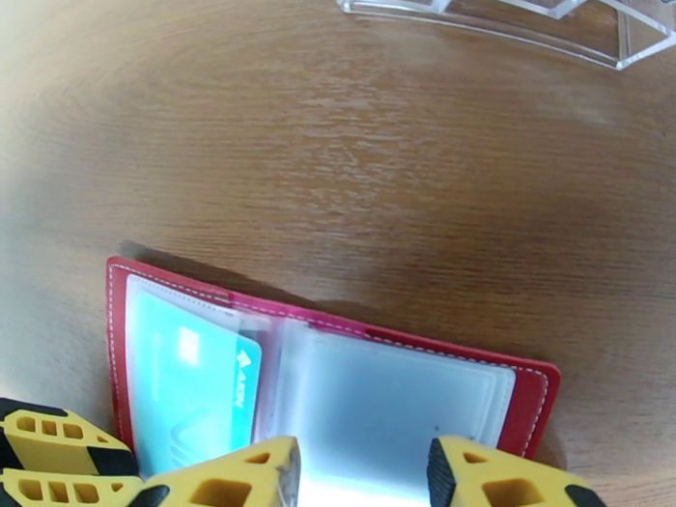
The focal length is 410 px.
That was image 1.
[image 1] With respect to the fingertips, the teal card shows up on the left side of the frame.
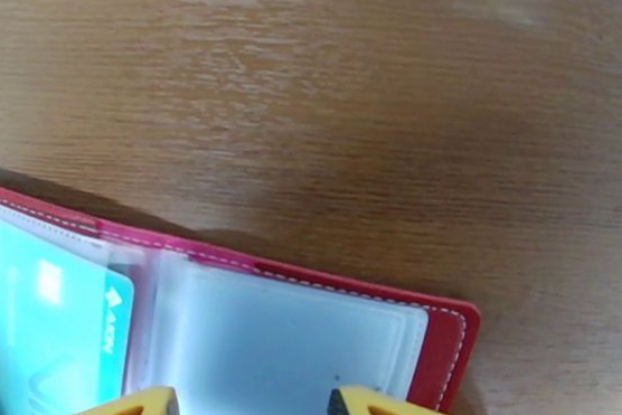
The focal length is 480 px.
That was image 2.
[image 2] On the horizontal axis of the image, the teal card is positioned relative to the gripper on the left.
